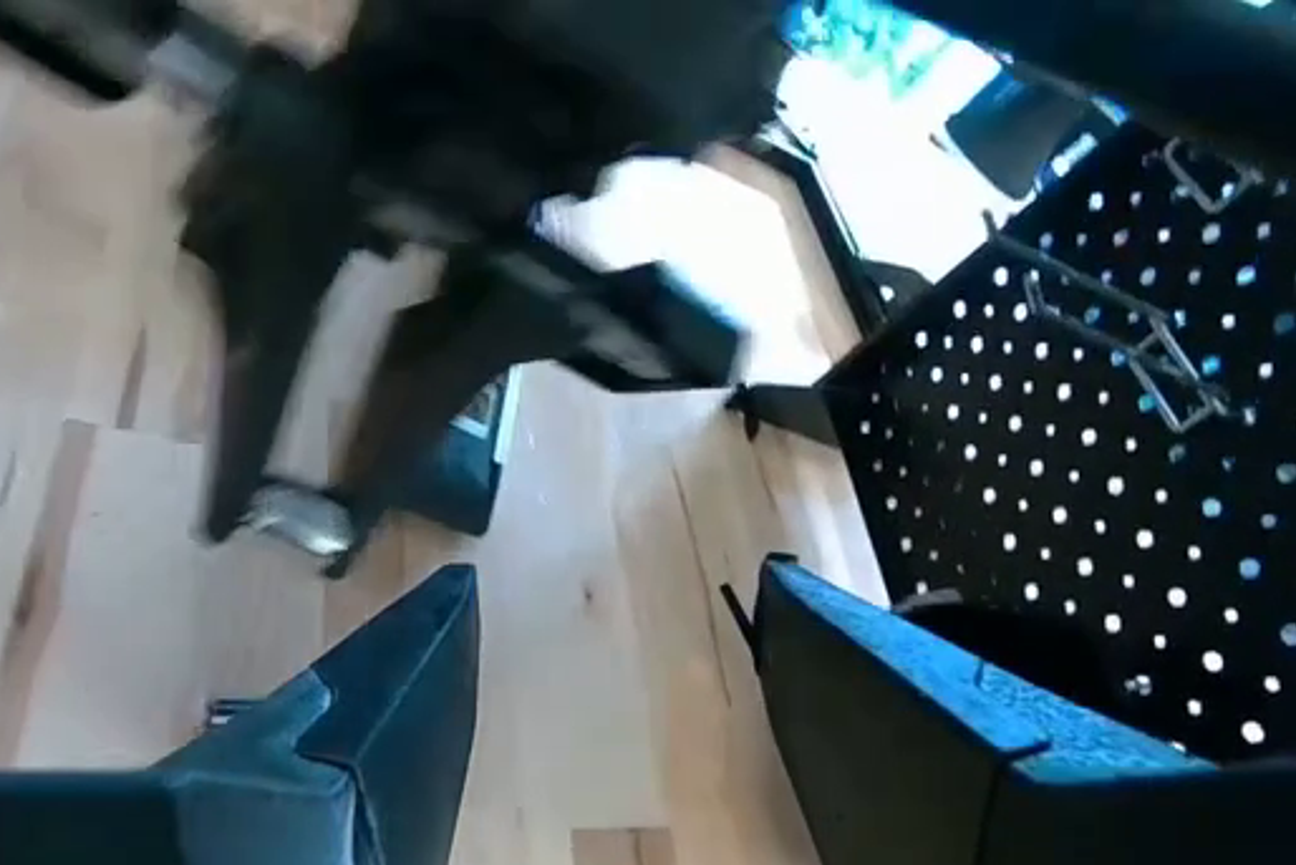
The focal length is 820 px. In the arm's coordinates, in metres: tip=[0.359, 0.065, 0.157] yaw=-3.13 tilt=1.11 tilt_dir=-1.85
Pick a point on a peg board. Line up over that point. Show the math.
Peg board: pixel (1047, 505)
Spot straight below the gripper: (280, 854)
Error right in the picture: about 0.283 m
Error up in the picture: about 0.155 m
Picture right, in the arm's axes = (cos(yaw), sin(yaw)) = (cos(-3.13), sin(-3.13)) = (-1.000, -0.012)
Picture up, in the arm's axes = (-sin(yaw), cos(yaw)) = (0.012, -1.000)
Move = error right * picture right + error up * picture up = 0.283 * (-1.000, -0.012) + 0.155 * (0.012, -1.000) = (-0.281, -0.158) m
Target = tip + move = (0.359, 0.065) + (-0.281, -0.158) = (0.078, -0.093) m
Length of the move = sqrt((-0.281)^2 + (-0.158)^2) = 0.322 m
Lined up before the move (within 0.02 m)? 0.322 >= 0.02, so no
